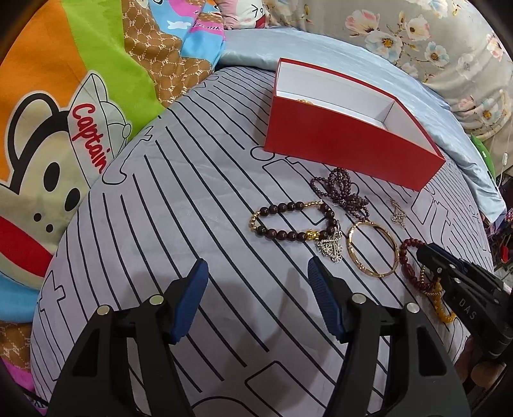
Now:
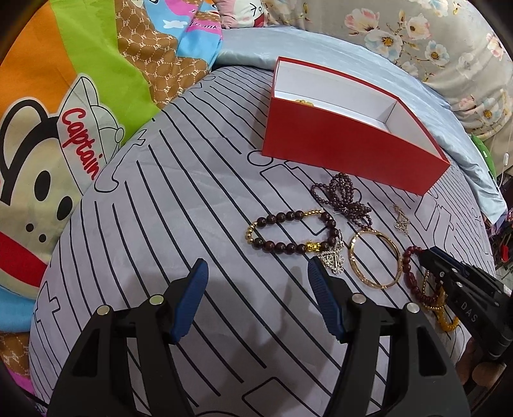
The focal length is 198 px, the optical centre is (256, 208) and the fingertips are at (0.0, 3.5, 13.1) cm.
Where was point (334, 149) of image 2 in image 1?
[333, 146]
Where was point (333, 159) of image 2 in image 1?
[332, 155]
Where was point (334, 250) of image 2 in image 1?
[333, 239]
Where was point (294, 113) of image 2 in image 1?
[295, 111]
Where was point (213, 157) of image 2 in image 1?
[218, 152]
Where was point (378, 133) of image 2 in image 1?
[376, 131]
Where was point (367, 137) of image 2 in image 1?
[365, 135]
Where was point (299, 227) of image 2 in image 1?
[300, 217]
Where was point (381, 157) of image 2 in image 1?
[377, 153]
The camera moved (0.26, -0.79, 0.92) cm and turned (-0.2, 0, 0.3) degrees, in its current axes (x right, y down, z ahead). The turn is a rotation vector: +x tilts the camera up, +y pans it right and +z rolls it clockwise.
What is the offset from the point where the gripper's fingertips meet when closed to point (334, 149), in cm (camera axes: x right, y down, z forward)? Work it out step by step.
Same point in image 1: (333, 146)
Lens distortion: small
With the camera's turn undone = (333, 146) rotated by (0.2, 0, -0.3) degrees = (333, 145)
Disparity in y = 145 − 149 = -4 px, too small to triangulate
Depth ≈ 17.2 cm
Right of the camera ≈ 7.4 cm
Down from the camera ≈ -5.7 cm
From the fingertips = (right, down, depth) − fingertips = (7.4, -5.7, 17.2) − (0.0, 3.5, 13.1) = (7.4, -9.2, 4.1) cm
Between the fingers? no
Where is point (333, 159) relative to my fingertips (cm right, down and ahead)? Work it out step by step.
Same point in image 1: (332, 155)
Lens distortion: small
With the camera's turn undone = (332, 155) rotated by (0.2, 0, -0.3) degrees = (332, 154)
Disparity in y = 154 − 159 = -5 px, too small to triangulate
Depth ≈ 18.3 cm
Right of the camera ≈ 7.7 cm
Down from the camera ≈ -5.0 cm
From the fingertips = (right, down, depth) − fingertips = (7.7, -5.0, 18.3) − (0.0, 3.5, 13.1) = (7.7, -8.5, 5.2) cm
Between the fingers? no
